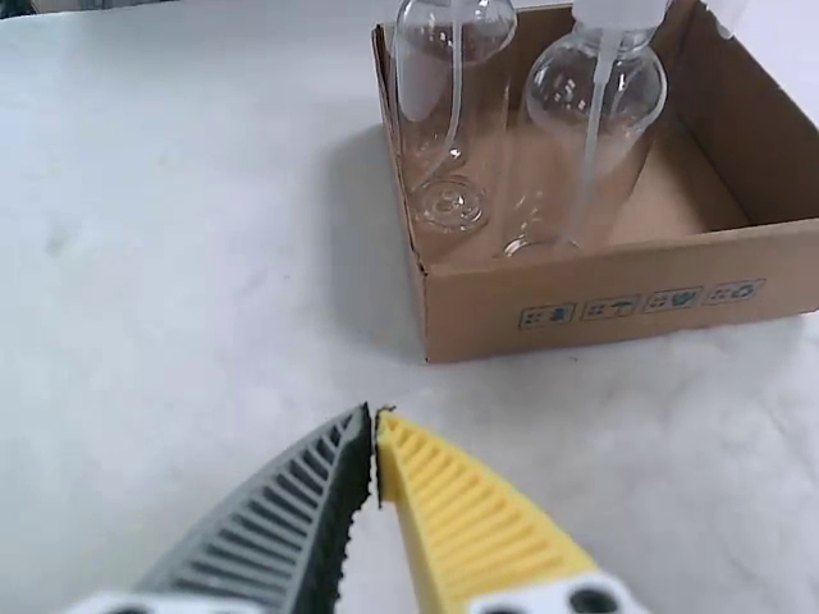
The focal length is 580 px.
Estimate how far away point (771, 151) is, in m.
0.238
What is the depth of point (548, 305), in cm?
19.6
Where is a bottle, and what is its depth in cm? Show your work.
Location: (595, 90)
Edges: (519, 114), (647, 140)
Size in pixels = sqrt((647 - 519)^2 + (140 - 114)^2) = 131 px
Physical size: about 4.0 cm
Distance from the camera = focal length * physical size / size in pixels = 580 * 4.0 / 131 = 17.7 cm
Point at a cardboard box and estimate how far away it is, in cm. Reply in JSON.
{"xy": [712, 246], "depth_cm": 18.0}
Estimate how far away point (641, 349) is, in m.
0.224
